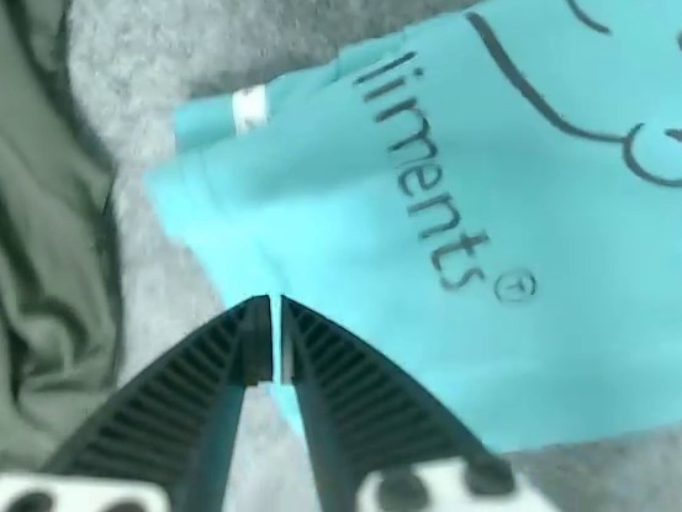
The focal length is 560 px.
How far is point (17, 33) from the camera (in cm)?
16.3
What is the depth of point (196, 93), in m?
0.179
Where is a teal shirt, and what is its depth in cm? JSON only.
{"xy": [475, 191], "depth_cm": 16.1}
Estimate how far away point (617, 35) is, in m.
0.152
